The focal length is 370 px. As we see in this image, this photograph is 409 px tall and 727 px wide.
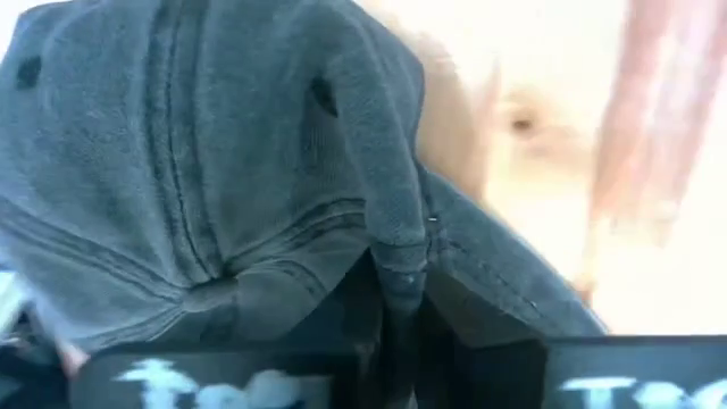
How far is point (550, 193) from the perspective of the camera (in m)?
0.125

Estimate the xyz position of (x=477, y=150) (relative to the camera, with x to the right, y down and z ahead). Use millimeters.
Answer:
(40, -19, 129)

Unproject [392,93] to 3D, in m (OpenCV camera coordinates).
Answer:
(0.009, -0.034, 0.111)

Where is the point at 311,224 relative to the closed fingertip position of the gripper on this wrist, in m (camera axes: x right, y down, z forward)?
(-0.028, -0.012, 0.021)

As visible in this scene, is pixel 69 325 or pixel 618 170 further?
pixel 69 325

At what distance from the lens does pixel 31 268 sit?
148 mm

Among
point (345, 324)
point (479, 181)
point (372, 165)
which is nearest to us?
point (345, 324)

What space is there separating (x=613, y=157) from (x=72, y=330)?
8.29 inches

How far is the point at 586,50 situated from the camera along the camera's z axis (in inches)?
4.29

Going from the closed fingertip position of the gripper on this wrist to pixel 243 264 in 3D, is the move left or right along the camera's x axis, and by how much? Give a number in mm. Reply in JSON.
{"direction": "left", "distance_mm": 54}

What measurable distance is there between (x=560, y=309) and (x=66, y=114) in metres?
0.195

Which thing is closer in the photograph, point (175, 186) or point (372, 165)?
point (372, 165)

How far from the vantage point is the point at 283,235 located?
0.438 feet

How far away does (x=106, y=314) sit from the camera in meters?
0.145

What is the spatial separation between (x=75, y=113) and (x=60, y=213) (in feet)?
0.130

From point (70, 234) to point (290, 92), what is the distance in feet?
0.343

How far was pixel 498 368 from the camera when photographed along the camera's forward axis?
0.047m

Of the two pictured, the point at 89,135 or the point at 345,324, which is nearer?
the point at 345,324

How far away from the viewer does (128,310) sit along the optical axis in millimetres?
143

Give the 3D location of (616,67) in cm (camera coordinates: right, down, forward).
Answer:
(7.5, -4.1, 10.8)

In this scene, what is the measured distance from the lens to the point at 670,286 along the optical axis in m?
0.122

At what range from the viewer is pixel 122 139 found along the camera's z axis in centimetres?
13.7

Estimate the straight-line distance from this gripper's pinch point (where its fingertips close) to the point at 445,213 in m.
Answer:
0.028

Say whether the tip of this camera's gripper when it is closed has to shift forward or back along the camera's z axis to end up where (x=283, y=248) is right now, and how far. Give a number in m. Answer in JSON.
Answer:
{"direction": "forward", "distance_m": 0.024}

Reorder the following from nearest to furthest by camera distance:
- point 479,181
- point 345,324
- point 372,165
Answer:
point 345,324, point 372,165, point 479,181

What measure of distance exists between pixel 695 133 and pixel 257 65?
139mm
